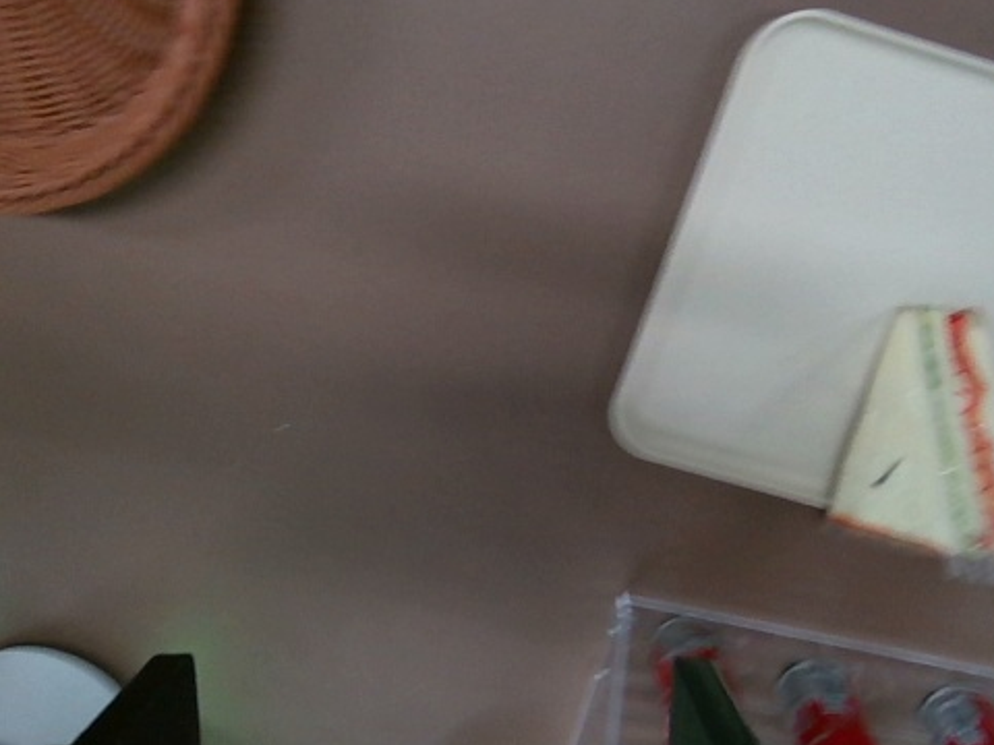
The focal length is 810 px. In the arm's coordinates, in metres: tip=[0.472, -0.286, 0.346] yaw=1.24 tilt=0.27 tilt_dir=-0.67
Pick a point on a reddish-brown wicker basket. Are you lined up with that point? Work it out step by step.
Reddish-brown wicker basket: at (27, 46)
Where the gripper would land: (528, 261)
Error right in the image ≈ -0.267 m
Error up in the image ≈ 0.119 m
Image right, in the arm's axes = (cos(yaw), sin(yaw)) = (cos(1.24), sin(1.24)) = (0.325, 0.946)
Image up, in the arm's axes = (-sin(yaw), cos(yaw)) = (-0.946, 0.325)
Move = error right × image right + error up × image up = -0.267 × (0.325, 0.946) + 0.119 × (-0.946, 0.325) = (-0.199, -0.214) m
New position = tip + move = (0.472, -0.286) + (-0.199, -0.214) = (0.273, -0.500) m
Distance to move = √((-0.199)² + (-0.214)²) = 0.292 m
Lined up (within 0.02 m)? 0.292 ≥ 0.02, so no
